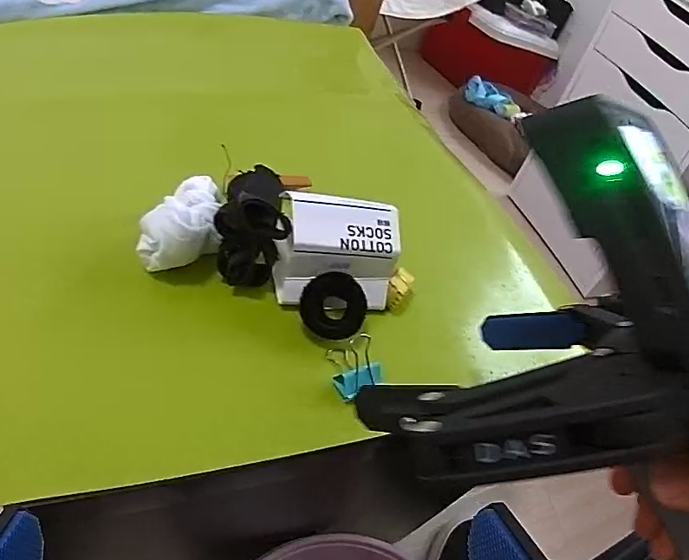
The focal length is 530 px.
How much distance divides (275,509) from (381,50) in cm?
163.3

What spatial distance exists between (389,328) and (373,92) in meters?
0.351

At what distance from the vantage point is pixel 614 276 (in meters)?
0.137

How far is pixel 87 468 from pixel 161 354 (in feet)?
0.240

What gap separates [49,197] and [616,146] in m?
0.325

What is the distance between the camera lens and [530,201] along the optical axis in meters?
1.271

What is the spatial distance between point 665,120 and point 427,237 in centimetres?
83.7

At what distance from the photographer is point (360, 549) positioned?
398 mm

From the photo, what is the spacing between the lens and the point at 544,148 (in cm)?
14.2

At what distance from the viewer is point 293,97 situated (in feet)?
1.646

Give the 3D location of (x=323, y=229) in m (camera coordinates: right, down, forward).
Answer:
(-0.011, -0.028, 0.290)

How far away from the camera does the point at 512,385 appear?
0.161m

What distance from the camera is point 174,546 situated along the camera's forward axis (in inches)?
11.58

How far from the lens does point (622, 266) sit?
0.441 feet

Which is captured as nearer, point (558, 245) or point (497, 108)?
point (558, 245)

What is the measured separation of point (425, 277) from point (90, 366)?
0.742 feet

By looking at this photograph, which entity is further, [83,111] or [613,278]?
[83,111]

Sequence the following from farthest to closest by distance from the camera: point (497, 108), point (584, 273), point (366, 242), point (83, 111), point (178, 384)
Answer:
point (497, 108)
point (584, 273)
point (83, 111)
point (366, 242)
point (178, 384)

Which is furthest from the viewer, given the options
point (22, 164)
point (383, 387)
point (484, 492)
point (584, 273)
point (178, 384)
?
point (584, 273)

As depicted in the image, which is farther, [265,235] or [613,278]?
[265,235]

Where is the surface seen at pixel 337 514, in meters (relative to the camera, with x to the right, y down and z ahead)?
(-0.002, 0.173, 0.370)

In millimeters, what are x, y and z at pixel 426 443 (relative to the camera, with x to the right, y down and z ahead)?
(26, 48, 155)

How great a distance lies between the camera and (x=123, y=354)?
0.250m
